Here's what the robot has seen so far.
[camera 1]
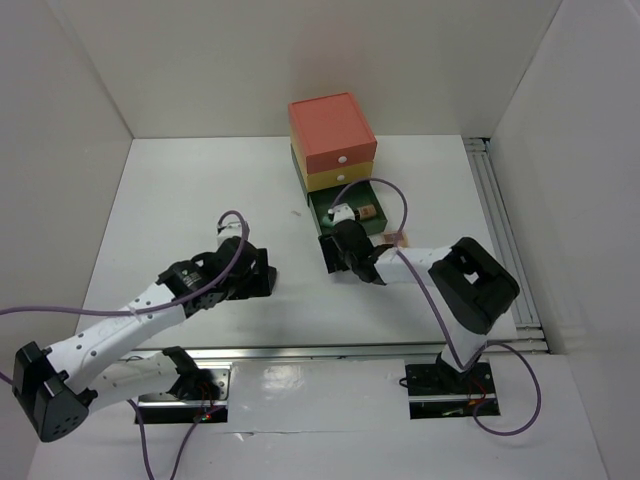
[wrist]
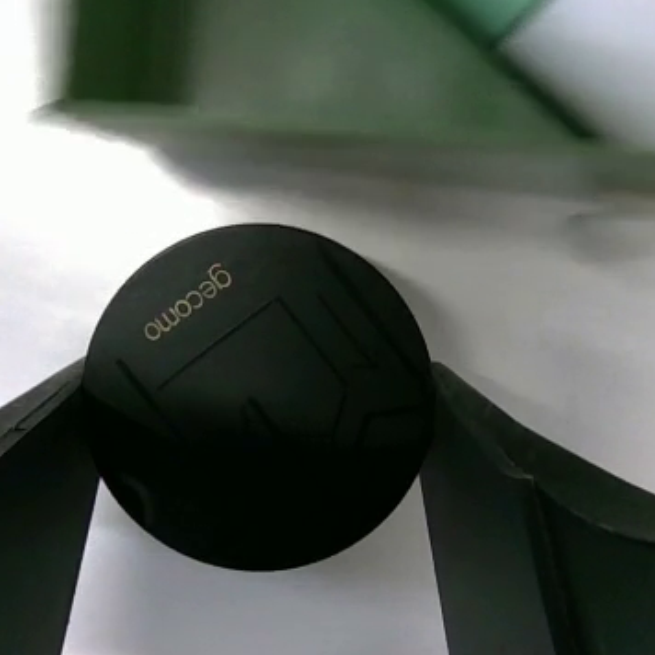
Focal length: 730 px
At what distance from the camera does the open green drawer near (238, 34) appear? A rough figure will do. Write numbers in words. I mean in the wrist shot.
fifteen centimetres
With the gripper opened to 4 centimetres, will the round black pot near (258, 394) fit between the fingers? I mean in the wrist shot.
no
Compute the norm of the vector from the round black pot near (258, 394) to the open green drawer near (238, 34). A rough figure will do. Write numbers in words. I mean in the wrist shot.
eight centimetres
